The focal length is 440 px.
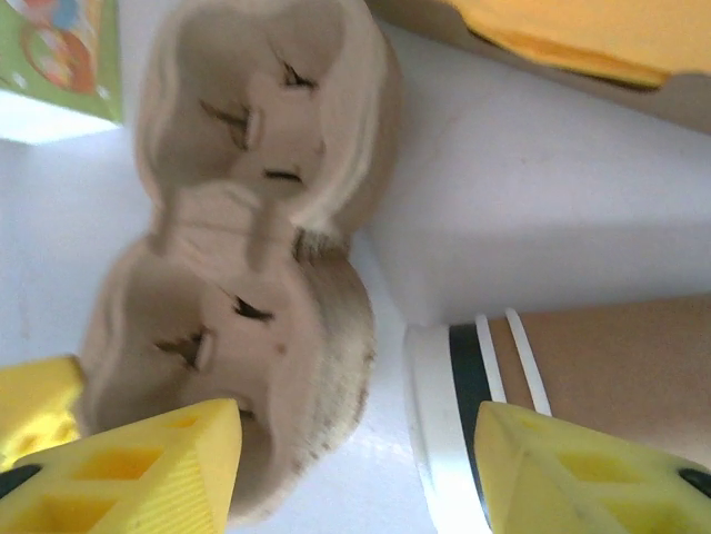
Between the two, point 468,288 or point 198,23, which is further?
point 468,288

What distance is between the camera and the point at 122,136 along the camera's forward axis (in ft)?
1.049

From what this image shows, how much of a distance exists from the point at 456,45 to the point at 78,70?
0.248m

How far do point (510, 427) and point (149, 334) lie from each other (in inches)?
6.17

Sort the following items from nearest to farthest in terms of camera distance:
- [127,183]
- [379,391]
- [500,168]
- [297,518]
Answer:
[500,168] < [379,391] < [297,518] < [127,183]

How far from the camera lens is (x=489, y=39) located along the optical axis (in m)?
0.187

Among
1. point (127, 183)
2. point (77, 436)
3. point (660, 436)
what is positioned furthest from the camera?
point (127, 183)

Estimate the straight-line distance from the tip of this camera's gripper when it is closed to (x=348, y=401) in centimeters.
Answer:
8.0

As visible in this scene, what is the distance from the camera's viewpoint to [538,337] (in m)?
0.155

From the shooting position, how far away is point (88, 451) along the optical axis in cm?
6.9

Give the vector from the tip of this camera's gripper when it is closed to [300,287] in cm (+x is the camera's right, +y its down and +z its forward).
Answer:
(-2.0, -2.6, 6.4)

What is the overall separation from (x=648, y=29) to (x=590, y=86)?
32 mm

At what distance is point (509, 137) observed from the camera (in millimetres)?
215

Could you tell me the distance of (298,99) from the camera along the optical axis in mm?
207

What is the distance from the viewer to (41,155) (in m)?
0.359

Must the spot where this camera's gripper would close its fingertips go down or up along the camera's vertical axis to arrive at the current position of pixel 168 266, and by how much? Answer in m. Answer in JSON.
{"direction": "up", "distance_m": 0.034}

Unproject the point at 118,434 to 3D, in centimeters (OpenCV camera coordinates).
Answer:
(-4.0, 2.9, 7.4)

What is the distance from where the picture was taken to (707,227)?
0.605 feet

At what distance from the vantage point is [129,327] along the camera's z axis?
17.8cm

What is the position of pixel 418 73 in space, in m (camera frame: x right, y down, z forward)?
(0.034, -0.103, 0.231)

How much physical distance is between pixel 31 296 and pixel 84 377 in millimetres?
260

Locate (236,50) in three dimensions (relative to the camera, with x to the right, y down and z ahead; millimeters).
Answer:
(-54, -99, 199)

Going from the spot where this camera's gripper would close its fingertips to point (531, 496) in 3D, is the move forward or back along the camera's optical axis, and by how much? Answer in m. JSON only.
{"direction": "back", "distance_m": 0.027}

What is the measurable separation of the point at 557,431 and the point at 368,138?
0.388 ft

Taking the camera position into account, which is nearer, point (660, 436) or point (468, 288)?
point (660, 436)

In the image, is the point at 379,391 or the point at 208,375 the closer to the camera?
the point at 208,375

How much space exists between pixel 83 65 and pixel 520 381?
0.331m
